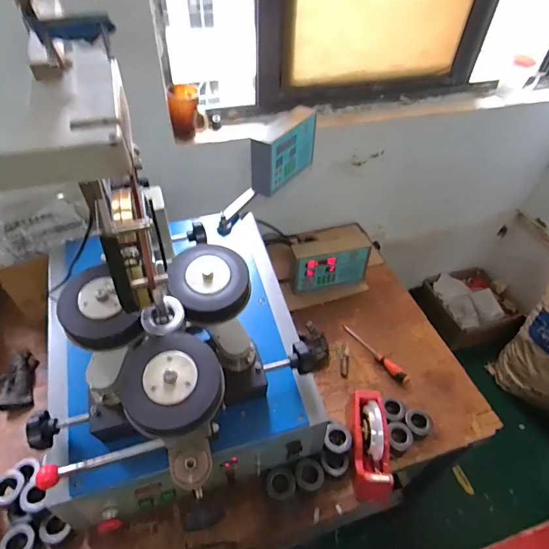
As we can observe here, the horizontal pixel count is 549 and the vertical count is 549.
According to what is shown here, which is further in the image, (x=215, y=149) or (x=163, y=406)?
(x=215, y=149)

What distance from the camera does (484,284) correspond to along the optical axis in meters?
1.79

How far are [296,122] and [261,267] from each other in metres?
0.37

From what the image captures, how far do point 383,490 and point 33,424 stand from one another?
0.68 m

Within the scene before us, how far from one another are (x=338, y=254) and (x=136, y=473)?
0.72 metres

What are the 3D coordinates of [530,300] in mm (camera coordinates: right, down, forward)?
(1053, 107, 1602)

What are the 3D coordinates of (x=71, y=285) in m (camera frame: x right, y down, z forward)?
(-0.306, 0.017, 0.583)

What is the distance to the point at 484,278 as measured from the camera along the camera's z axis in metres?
1.80

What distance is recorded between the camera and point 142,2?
762 millimetres

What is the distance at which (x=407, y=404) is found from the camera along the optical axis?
93.6cm

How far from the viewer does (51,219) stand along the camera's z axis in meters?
0.97

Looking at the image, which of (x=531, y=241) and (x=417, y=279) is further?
(x=417, y=279)

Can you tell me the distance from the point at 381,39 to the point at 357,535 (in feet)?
5.01

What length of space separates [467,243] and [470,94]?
77.9 cm

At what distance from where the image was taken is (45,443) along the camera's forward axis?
0.62 metres

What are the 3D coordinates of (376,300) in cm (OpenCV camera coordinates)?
(29.7, 7.6, 113.5)

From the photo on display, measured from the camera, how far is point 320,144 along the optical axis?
3.864 feet

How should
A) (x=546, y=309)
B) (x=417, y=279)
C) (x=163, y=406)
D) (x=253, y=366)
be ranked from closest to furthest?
1. (x=163, y=406)
2. (x=253, y=366)
3. (x=546, y=309)
4. (x=417, y=279)

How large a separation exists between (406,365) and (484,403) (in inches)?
7.53

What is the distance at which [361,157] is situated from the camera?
3.997ft

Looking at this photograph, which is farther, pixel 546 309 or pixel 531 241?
pixel 531 241

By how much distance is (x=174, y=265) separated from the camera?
635mm

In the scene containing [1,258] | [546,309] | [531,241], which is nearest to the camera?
[1,258]
